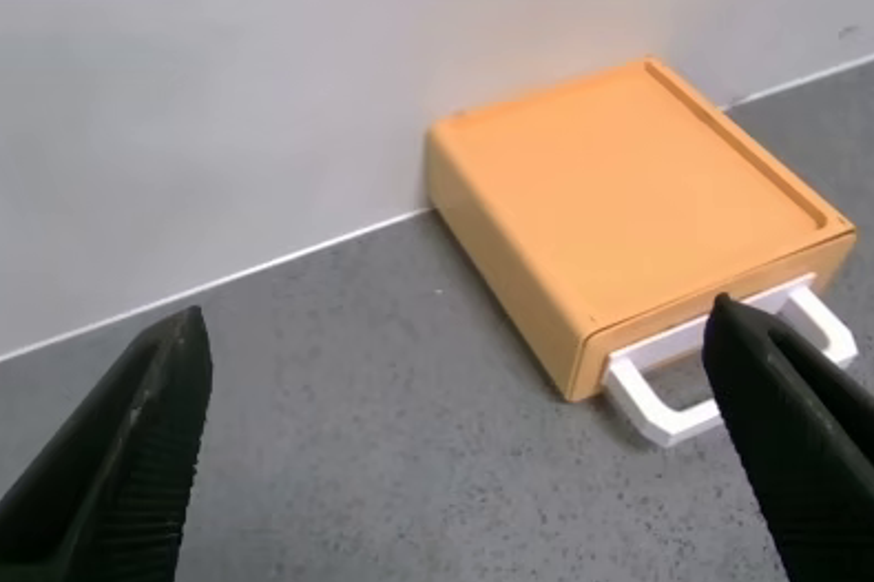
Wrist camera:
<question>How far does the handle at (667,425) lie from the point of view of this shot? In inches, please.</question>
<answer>16 inches</answer>
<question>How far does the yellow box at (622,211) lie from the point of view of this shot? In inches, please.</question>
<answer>18 inches</answer>
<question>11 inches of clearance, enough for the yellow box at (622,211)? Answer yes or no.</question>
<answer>Yes</answer>
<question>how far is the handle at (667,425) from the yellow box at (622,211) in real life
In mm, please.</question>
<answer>145 millimetres</answer>
